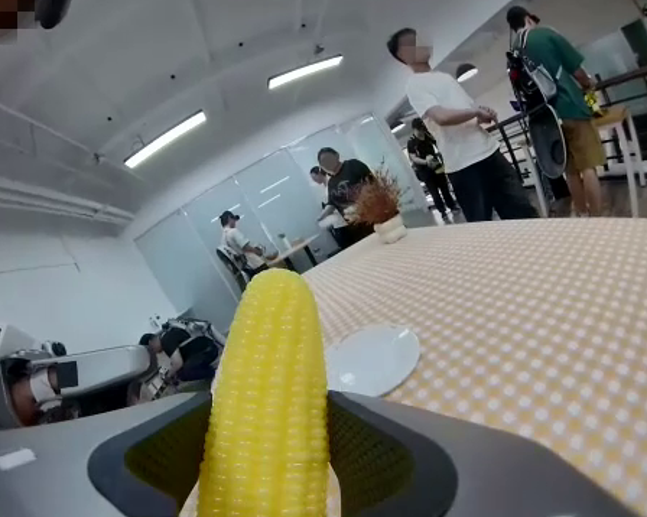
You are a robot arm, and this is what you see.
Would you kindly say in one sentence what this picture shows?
A yellow corn cob stands between the dark jaws of a gripper in front of a table with a checked tablecloth and a white plate, with several people in the room behind.
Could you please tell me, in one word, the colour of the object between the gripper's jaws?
Yellow
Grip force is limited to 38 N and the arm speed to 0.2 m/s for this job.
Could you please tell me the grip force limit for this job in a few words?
38 N
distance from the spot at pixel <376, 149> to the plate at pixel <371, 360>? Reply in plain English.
Around 453 cm, point to point.
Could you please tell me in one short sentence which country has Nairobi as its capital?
Nairobi is the capital of Kenya.
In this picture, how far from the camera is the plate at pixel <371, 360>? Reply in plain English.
Somewhere near 28 cm.
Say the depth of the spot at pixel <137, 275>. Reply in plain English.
Close to 264 cm.
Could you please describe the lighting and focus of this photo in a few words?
Bright indoor lighting, slightly soft focus
